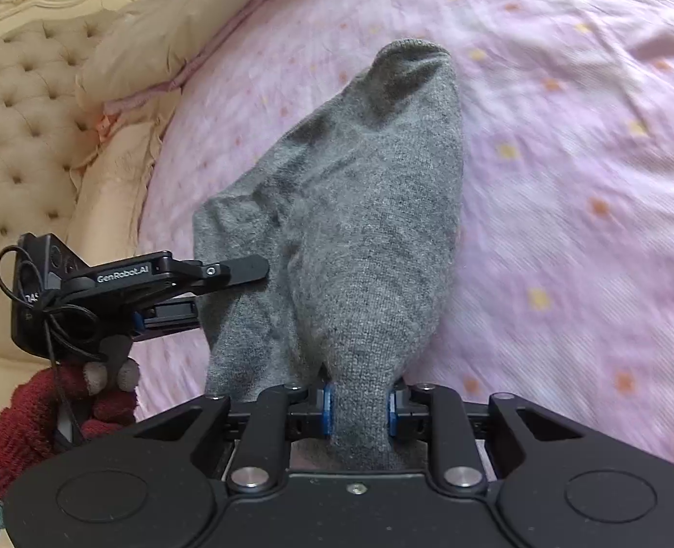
How far into the scene is the pink bedspread @ (597, 212), counting from the camera? Reply in plain English.
I'd say 13.1 cm.
Range to the beige pillow @ (161, 33)? Reply in plain English.
That's 62.5 cm.
What distance is the spot at (643, 194) from the camera at? Reply in plain English.
That's 11.7 cm.
What's the z-distance of the spot at (610, 128) from the camera? Reply in plain English.
Looks like 13.2 cm.
distance camera the spot at (215, 9)
Reply in plain English.
Looks like 52.5 cm.
